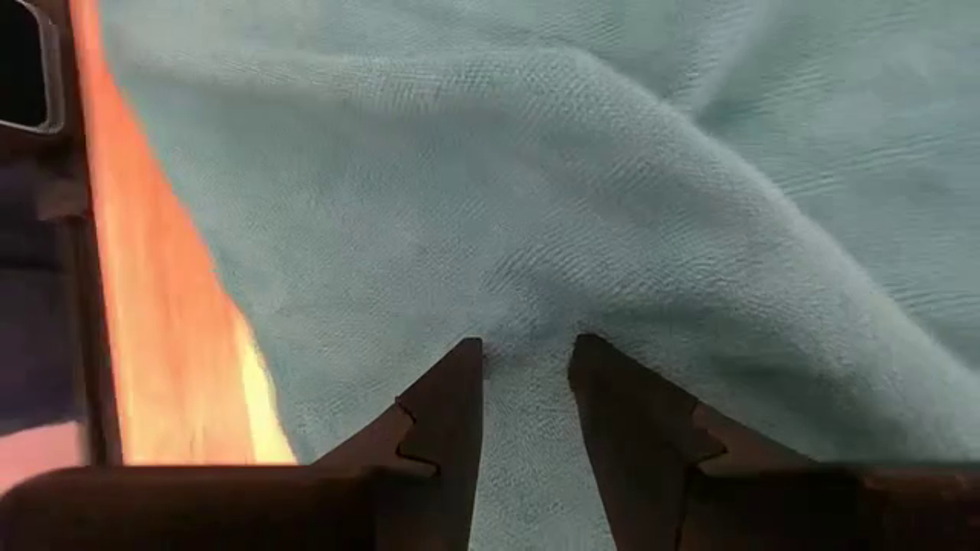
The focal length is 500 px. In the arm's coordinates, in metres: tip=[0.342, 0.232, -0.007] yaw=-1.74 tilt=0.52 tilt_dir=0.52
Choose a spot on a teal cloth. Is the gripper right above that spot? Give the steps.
Teal cloth: pixel (665, 175)
Spot straight below the gripper: (534, 360)
Offset right in the picture ≈ 0.027 m
Offset up in the picture ≈ 0.037 m
Picture right, in the arm's axes = (cos(yaw), sin(yaw)) = (cos(-1.74), sin(-1.74)) = (-0.168, -0.986)
Picture up, in the arm's axes = (-sin(yaw), cos(yaw)) = (0.986, -0.168)
Move = offset right * picture right + offset up * picture up = 0.027 * (-0.168, -0.986) + 0.037 * (0.986, -0.168) = (0.032, -0.033) m
Target = tip + move = (0.342, 0.232) + (0.032, -0.033) = (0.374, 0.199) m
Length of the move = sqrt(0.032^2 + (-0.033)^2) = 0.046 m
Lined up (within 0.02 m)? 0.046 >= 0.02, so no
